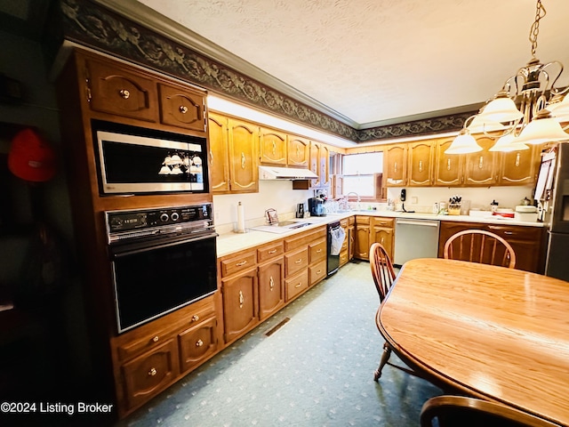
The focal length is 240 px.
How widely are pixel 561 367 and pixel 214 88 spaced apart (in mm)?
2488

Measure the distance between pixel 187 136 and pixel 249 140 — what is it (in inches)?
41.1

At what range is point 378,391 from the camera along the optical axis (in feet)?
5.56

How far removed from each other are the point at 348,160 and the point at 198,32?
383cm

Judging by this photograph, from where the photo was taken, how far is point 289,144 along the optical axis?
10.6 ft

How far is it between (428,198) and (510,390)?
4.00 metres

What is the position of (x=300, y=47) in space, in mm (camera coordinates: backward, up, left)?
(-1876, 1316, -131)

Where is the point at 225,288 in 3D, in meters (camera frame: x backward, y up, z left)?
(-2.05, -0.65, 0.51)

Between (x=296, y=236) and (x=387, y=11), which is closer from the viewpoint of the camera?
(x=387, y=11)

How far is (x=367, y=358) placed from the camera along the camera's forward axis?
6.66 feet

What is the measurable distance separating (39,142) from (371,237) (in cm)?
428

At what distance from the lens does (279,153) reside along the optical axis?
3088mm

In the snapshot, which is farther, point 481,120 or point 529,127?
point 481,120

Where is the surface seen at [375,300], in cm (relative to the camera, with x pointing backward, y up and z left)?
(-300, -110, -116)

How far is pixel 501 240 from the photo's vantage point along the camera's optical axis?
81.7 inches

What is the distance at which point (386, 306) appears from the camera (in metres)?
1.34

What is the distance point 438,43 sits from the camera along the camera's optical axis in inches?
72.5

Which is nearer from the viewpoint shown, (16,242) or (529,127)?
(529,127)

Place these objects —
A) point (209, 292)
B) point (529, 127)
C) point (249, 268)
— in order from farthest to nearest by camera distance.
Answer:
1. point (249, 268)
2. point (209, 292)
3. point (529, 127)

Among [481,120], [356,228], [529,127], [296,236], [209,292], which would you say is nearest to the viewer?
[529,127]

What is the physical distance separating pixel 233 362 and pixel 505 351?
1.82 metres

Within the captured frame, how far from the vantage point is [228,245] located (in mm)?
2262

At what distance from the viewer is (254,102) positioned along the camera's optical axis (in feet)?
7.54
